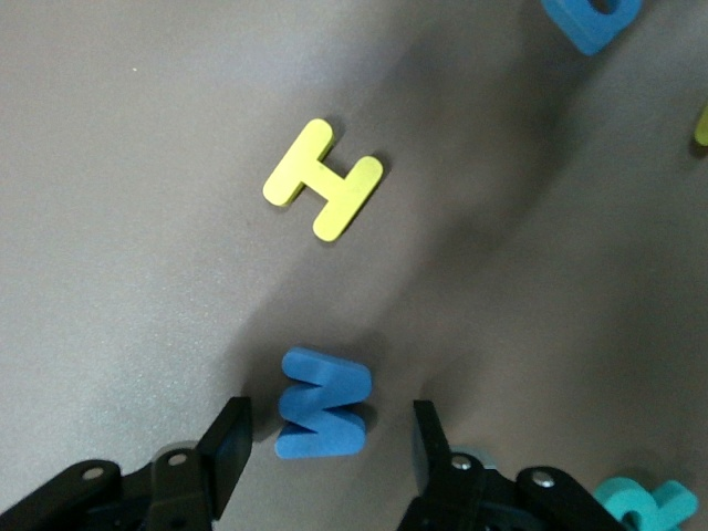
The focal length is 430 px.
1. If you stretched a string from the spot at (292, 371) straight to the spot at (105, 99), how long would it be?
The straight-line distance between the spot at (292, 371) and the spot at (105, 99) is 4.5 in.
2. What distance separates the spot at (292, 371) from the camera?
The range from the camera to the spot at (292, 371) is 5.8 in.
3. Compute the depth of the spot at (105, 99) in camera coordinates.
The depth of the spot at (105, 99) is 5.7 in.
4. What's the straight distance from the spot at (366, 124) over to the spot at (207, 70)?
A string stretched from the spot at (366, 124) to the spot at (207, 70) would measure 2.2 in.
